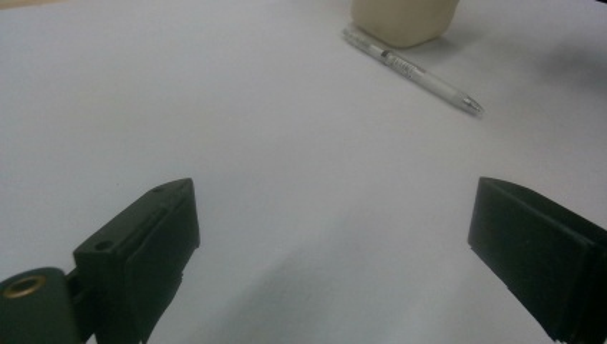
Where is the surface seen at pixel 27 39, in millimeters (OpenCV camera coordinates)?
(-227, -110, 255)

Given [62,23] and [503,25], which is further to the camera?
[503,25]

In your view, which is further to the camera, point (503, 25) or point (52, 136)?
point (503, 25)

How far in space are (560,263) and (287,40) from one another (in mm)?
275

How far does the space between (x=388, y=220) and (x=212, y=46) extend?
0.697 feet

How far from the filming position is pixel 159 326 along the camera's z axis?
0.126m

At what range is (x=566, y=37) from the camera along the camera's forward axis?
347 mm

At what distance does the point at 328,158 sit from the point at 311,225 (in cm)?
5.0

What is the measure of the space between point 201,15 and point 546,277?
1.117 feet

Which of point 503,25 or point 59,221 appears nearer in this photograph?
point 59,221

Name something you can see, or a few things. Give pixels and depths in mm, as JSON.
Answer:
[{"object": "pen", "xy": [411, 69], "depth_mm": 257}]

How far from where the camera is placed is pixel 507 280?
0.264 feet

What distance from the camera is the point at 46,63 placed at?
0.236 m

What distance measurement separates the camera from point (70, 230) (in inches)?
5.90

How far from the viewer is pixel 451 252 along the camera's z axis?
157mm

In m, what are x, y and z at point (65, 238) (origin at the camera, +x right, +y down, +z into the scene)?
(-0.114, 0.032, 0.147)

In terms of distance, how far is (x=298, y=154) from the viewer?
0.640ft

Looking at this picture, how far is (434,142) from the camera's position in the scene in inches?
8.35
